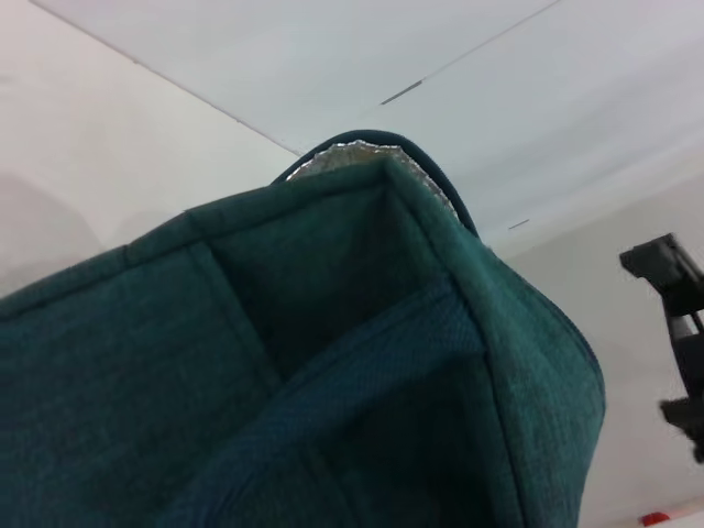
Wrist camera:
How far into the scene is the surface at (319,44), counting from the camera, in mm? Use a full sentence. Relative to the camera, the surface at (319,44) sits at a depth of 535mm.
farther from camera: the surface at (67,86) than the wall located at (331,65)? No
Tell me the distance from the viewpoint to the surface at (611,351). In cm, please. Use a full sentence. Seen from the camera, the surface at (611,351) lies at a depth of 151.8cm.
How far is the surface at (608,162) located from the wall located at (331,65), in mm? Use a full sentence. A string stretched from the surface at (608,162) to the wall located at (331,65) would measure 693mm.
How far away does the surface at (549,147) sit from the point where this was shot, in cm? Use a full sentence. In this image, the depth of the surface at (549,147) is roughly 93.8cm.
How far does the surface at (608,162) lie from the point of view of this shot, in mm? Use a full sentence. The distance between the lens and the surface at (608,162) is 1102mm.
